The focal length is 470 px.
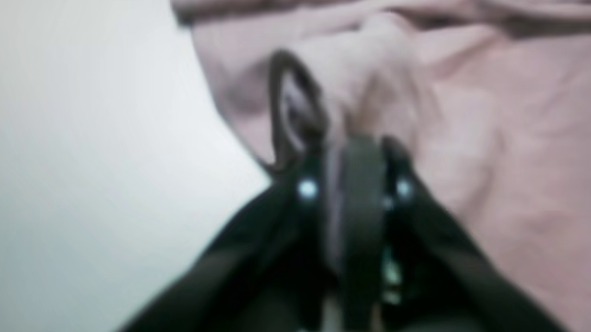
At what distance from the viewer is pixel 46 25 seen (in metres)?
0.300

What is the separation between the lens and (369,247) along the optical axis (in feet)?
0.314

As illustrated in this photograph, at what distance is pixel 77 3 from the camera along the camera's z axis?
30.3 centimetres

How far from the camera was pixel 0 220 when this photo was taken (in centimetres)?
26.6

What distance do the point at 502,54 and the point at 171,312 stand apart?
23.3 centimetres

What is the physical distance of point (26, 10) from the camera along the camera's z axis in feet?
0.994

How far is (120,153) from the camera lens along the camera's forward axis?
0.275m

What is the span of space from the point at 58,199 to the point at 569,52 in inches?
11.43

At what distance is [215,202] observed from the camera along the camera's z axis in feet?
0.865

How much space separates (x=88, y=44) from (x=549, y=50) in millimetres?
264

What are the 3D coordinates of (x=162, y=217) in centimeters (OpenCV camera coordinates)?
(-7.1, 2.9, 26.3)

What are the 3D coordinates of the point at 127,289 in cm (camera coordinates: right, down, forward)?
(-8.7, 6.5, 25.2)

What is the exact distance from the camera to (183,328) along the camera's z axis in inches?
2.60

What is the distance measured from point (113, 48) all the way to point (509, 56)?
0.745 ft

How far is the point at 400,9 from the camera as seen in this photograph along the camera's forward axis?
0.806ft

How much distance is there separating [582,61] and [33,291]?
1.038ft

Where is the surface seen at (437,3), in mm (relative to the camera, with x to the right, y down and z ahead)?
(75, -85, 244)

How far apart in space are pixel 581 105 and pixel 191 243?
0.724ft
